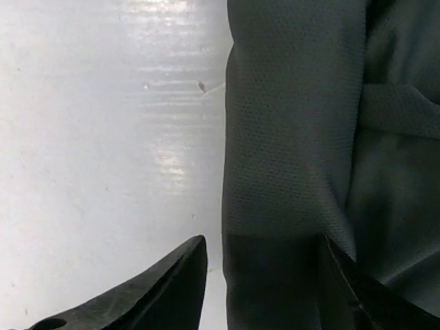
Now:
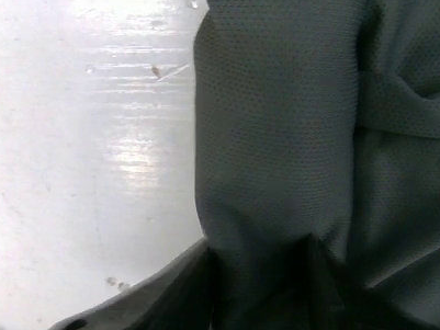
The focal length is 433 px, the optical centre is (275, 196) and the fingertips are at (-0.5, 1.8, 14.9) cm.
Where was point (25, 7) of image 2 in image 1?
[94, 34]
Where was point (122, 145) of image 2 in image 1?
[171, 150]
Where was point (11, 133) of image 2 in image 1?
[77, 140]
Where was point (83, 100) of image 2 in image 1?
[140, 112]
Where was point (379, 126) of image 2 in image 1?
[396, 129]
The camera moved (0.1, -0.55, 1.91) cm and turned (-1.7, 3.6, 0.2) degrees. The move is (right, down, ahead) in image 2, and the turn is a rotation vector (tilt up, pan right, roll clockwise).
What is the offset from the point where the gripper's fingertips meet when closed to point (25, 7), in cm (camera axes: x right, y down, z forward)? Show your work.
Match in image 1: (94, 34)
Lens distortion: small
Without the rotation = (94, 34) rotated by (1.7, -3.6, -0.2) degrees = (58, 15)
Disparity in x = 58 − 25 = 33 px
Pixels from centre = 58 − 275 = -217 px
Depth = (focal length × move right − pixels from centre × move ahead) / disparity = (433 × 0.1 − (-217) × 1.91) / 33 = (43.3 − (-414.47)) / 33 = 457.77 / 33 = 13.9 cm
Right of the camera ≈ -8.2 cm
Down from the camera ≈ -6.1 cm
From the fingertips = (right, down, depth) − fingertips = (-8.2, -6.1, 13.9) − (-0.5, 1.8, 14.9) = (-7.7, -7.9, -1.0) cm
If I closed now, would that point be between the fingertips? no
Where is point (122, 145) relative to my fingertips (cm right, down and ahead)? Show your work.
Match in image 1: (171, 150)
Lens distortion: small
Without the rotation = (171, 150) rotated by (1.7, -3.6, -0.2) degrees = (141, 136)
Disparity in x = 141 − 122 = 19 px
Pixels from centre = 141 − 275 = -134 px
Depth = (focal length × move right − pixels from centre × move ahead) / disparity = (433 × 0.1 − (-134) × 1.91) / 19 = (43.3 − (-255.94)) / 19 = 299.24 / 19 = 15.7 cm
Right of the camera = (x − centre x) × depth / focal length = (122 − 275) × 15.7 / 433 = -5.5 cm
Down from the camera = (y − centre y) × depth / focal length = (145 − 196) × 15.7 / 433 = -1.8 cm
From the fingertips = (right, down, depth) − fingertips = (-5.5, -1.8, 15.7) − (-0.5, 1.8, 14.9) = (-5.0, -3.6, 0.8) cm
If I closed now, would that point be between the fingertips? no
